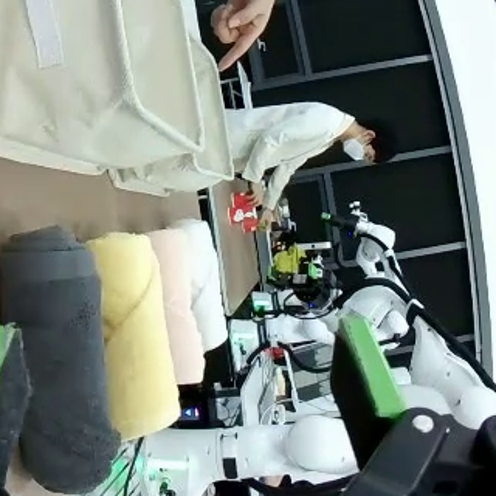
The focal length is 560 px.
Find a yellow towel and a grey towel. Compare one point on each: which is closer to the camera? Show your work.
Yellow towel: pixel (143, 388), depth ≈ 55.5 cm
Grey towel: pixel (45, 270), depth ≈ 39.8 cm
Depths: 39.8 < 55.5
Closer: grey towel
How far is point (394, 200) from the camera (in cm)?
445.9
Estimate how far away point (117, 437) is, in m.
0.416
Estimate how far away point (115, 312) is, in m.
0.568
